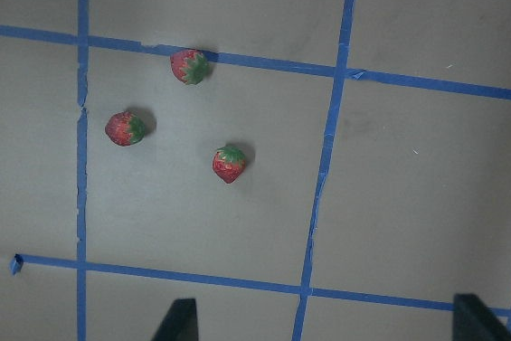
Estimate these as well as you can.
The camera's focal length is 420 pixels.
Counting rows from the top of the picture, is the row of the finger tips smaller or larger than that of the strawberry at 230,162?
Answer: Larger
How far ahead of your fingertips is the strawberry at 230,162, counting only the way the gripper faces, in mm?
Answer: 235 millimeters
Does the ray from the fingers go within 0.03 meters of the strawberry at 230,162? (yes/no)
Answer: No
